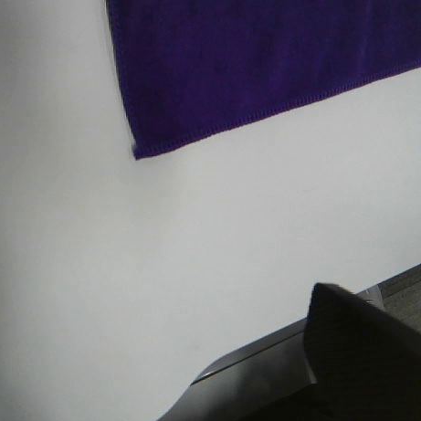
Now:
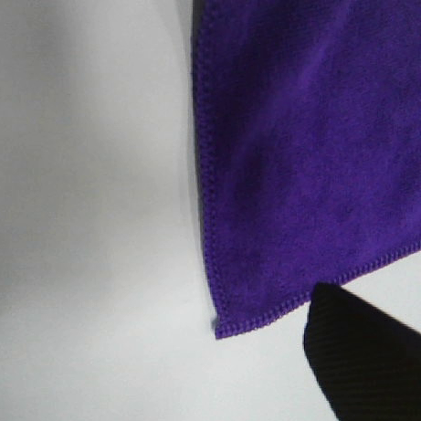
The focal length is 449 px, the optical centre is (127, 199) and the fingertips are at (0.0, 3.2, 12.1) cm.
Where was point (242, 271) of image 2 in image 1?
[149, 105]
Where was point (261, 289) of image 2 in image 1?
[165, 121]
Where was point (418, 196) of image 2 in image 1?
[277, 63]
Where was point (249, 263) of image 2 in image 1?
[154, 100]
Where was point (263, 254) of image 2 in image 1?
[163, 95]
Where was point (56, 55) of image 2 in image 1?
out of view
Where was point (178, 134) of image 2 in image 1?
out of view
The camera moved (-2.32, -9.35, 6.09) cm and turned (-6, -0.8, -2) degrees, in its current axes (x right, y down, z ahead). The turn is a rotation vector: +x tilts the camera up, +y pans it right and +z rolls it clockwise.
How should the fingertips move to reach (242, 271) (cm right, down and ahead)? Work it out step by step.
Match in image 1: (149, 105)
Lens distortion: small
Without the rotation = (149, 105) rotated by (6, 0.8, 2) degrees = (160, 56)
Disparity in y = 56 - 271 = -215 px
Pixels from centre = 56 - 199 = -143 px
Depth = (focal length · move down - pixels from centre · move ahead) / disparity = (449 · (-9.35) - (-143) · 6.09) / (-215) = (-4198.15 - (-870.87)) / (-215) = -3327.28 / (-215) = 15.5 cm
Right of the camera = (x - centre x) · depth / focal length = (242 - 127) · 15.5 / 449 = 4.0 cm
Down from the camera = (y - centre y) · depth / focal length = (271 - 199) · 15.5 / 449 = 2.5 cm
From the fingertips = (right, down, depth) - fingertips = (4.0, 2.5, 15.5) - (0.0, 3.2, 12.1) = (4.0, -0.7, 3.4) cm
Between the fingers? no
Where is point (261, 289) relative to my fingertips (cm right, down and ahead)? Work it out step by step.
Match in image 1: (165, 121)
Lens distortion: small
Without the rotation = (165, 121) rotated by (6, 0.8, 2) degrees = (176, 73)
Disparity in y = 73 - 289 = -216 px
Pixels from centre = 73 - 199 = -126 px
Depth = (focal length · move down - pixels from centre · move ahead) / disparity = (449 · (-9.35) - (-126) · 6.09) / (-216) = (-4198.15 - (-767.34)) / (-216) = -3430.81 / (-216) = 15.9 cm
Right of the camera = (x - centre x) · depth / focal length = (261 - 127) · 15.9 / 449 = 4.7 cm
Down from the camera = (y - centre y) · depth / focal length = (289 - 199) · 15.9 / 449 = 3.2 cm
From the fingertips = (right, down, depth) - fingertips = (4.7, 3.2, 15.9) - (0.0, 3.2, 12.1) = (4.7, 0.0, 3.8) cm
Between the fingers? no
